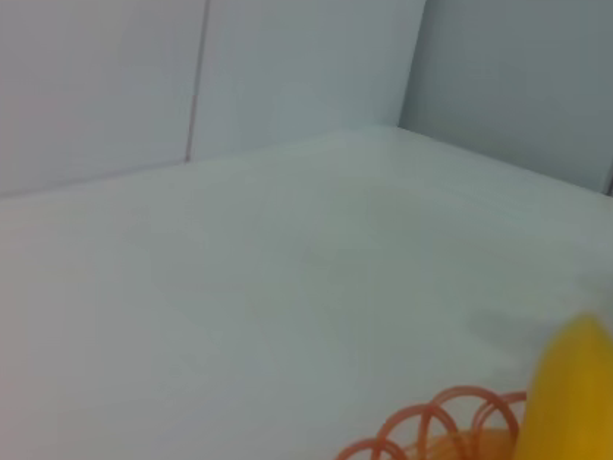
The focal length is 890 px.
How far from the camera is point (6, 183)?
600 millimetres

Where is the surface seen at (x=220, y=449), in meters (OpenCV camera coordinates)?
(-0.037, 0.095, 0.383)

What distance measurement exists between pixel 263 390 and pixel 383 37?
62.9 cm

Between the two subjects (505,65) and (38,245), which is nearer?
(38,245)

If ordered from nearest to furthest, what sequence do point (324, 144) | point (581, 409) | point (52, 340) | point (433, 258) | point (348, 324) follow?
point (581, 409)
point (52, 340)
point (348, 324)
point (433, 258)
point (324, 144)

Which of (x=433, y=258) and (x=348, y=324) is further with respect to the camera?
(x=433, y=258)

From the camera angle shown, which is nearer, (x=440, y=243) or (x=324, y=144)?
(x=440, y=243)

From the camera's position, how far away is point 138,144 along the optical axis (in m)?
0.697

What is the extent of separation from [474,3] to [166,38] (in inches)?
17.82

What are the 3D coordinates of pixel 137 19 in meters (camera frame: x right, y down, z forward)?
(-0.121, -0.151, 0.652)

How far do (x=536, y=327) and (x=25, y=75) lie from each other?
1.192 feet

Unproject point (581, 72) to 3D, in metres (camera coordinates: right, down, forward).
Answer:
(0.294, -0.169, 0.962)

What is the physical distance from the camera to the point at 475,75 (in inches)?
40.43

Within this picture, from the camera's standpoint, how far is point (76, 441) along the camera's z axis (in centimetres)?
37.1

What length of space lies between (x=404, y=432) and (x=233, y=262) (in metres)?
0.201

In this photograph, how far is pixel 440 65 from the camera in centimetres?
104.8

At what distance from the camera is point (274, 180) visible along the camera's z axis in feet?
2.490

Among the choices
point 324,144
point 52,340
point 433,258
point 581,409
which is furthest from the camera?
point 324,144

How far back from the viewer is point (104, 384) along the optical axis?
0.416 m

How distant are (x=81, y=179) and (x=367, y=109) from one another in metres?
0.429

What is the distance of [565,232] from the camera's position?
0.773 metres

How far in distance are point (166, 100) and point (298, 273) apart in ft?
0.688

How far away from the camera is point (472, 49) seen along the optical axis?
1023mm
